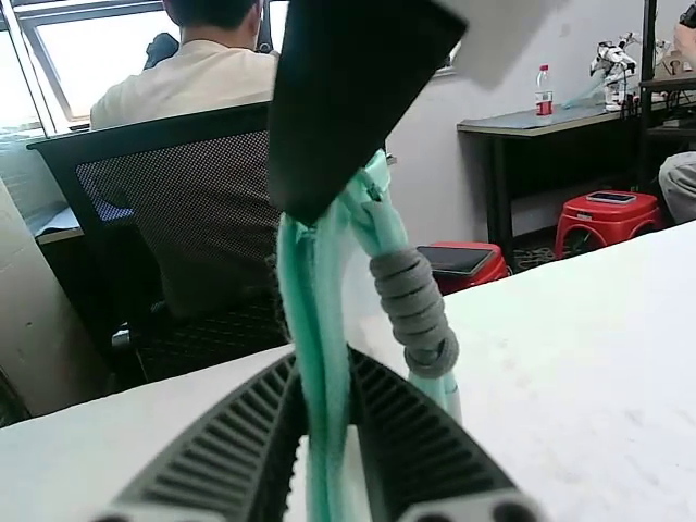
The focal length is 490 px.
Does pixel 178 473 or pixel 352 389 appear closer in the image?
pixel 178 473

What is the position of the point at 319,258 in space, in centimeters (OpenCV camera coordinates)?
(-0.4, 0.1, 11.4)

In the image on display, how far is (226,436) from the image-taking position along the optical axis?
0.310ft

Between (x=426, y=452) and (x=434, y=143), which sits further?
(x=434, y=143)

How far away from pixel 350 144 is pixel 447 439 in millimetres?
59

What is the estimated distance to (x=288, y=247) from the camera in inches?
4.56

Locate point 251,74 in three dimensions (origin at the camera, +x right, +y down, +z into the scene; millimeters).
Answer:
(-141, -297, 810)

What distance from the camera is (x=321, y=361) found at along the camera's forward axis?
115 mm

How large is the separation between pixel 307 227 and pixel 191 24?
0.879m

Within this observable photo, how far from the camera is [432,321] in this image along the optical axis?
0.412 ft

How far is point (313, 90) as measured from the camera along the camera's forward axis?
3.22 inches

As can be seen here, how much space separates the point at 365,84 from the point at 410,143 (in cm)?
239.6

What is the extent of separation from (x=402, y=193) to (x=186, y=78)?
175.6cm

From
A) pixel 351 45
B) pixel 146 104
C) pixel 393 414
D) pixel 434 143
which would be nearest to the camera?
pixel 351 45

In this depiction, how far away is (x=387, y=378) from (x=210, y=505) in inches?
1.96

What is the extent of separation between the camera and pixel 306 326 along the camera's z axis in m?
0.114

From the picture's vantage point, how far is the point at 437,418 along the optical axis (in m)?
0.101

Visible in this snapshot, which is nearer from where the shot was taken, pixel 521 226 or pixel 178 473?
pixel 178 473

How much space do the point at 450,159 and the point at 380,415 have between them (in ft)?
8.118

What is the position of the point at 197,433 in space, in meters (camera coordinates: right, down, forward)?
(-0.027, 0.034, 0.096)

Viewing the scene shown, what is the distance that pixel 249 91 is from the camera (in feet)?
2.645

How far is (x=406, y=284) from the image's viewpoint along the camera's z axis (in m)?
0.124

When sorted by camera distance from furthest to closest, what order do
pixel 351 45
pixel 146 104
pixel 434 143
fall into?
1. pixel 434 143
2. pixel 146 104
3. pixel 351 45
